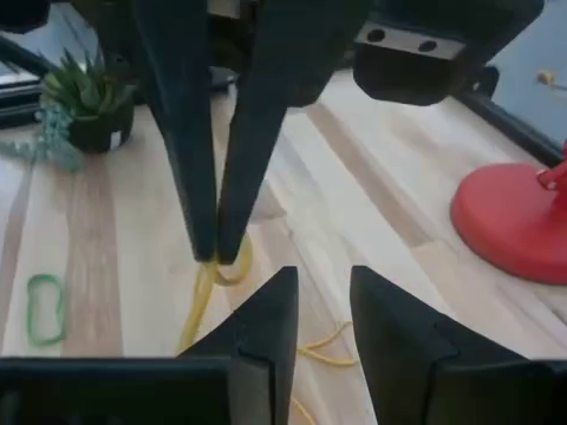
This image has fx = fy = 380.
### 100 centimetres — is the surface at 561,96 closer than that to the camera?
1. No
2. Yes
1

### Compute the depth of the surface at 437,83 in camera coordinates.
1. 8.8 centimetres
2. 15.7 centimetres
2

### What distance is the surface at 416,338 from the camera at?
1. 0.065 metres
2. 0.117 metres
1

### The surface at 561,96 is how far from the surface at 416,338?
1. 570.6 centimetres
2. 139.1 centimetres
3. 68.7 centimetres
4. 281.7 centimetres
4

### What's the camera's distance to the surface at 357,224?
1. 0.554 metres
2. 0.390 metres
2

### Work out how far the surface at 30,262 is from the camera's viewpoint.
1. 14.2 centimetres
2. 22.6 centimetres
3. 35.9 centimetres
3

